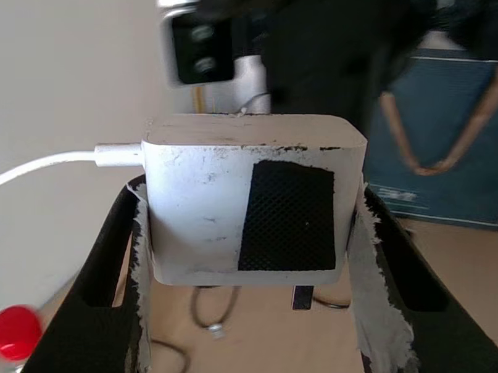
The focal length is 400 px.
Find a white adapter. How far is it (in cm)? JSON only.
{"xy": [254, 176], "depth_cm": 10.9}
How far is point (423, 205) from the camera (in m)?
0.609
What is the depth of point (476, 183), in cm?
56.9
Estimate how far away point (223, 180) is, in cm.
10.9
